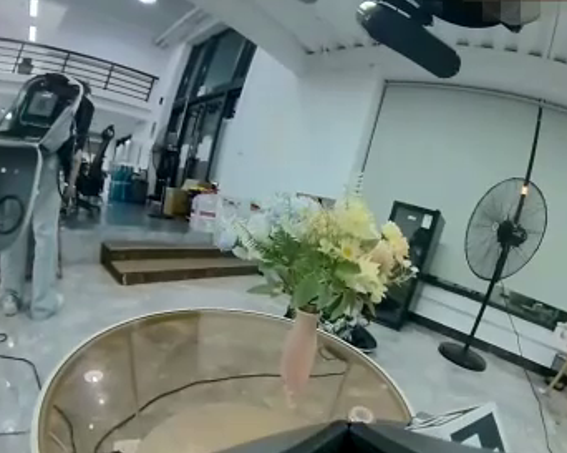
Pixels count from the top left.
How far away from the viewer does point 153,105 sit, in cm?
Approximately 692 centimetres.
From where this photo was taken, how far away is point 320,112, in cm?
Depth: 319 centimetres.
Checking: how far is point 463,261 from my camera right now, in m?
2.02 metres or so.
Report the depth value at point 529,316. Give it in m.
1.46 metres or so.
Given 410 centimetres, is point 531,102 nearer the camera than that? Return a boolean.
True
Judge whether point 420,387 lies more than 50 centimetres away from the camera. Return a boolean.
True
